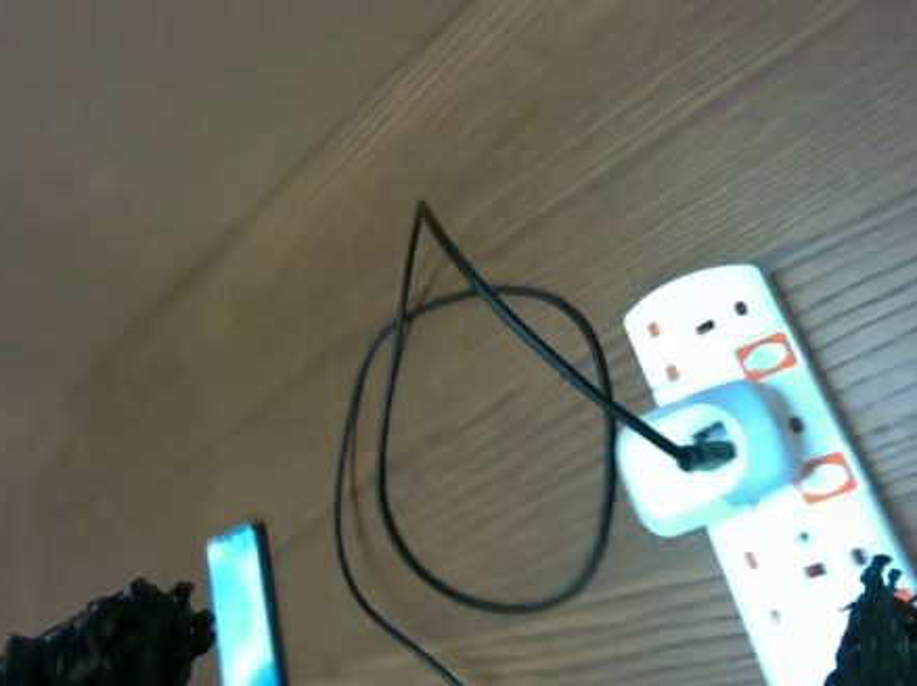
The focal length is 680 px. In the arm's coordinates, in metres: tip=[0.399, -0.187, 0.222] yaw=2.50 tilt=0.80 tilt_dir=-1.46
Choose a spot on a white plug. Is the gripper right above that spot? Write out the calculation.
White plug: at (681, 498)
Going straight down, the gripper lands at: (830, 516)
Error right in the picture ~ -0.048 m
Error up in the picture ~ 0.007 m
Picture right, in the arm's axes = (cos(yaw), sin(yaw)) = (cos(2.50), sin(2.50)) = (-0.801, 0.598)
Picture up, in the arm's axes = (-sin(yaw), cos(yaw)) = (-0.598, -0.801)
Move = error right * picture right + error up * picture up = -0.048 * (-0.801, 0.598) + 0.007 * (-0.598, -0.801) = (0.034, -0.034) m
Goal = tip + move = (0.399, -0.187) + (0.034, -0.034) = (0.433, -0.221) m
Length of the move = sqrt(0.034**2 + (-0.034)**2) = 0.048 m
Lined up (within 0.02 m)? 0.048 >= 0.02, so no
